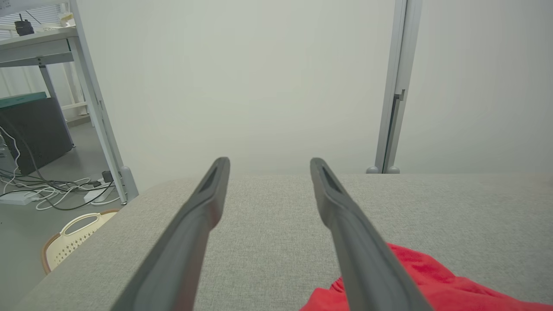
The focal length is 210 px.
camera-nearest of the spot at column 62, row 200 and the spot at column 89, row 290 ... The spot at column 89, row 290
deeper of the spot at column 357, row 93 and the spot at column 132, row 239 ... The spot at column 357, row 93
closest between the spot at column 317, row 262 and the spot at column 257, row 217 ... The spot at column 317, row 262
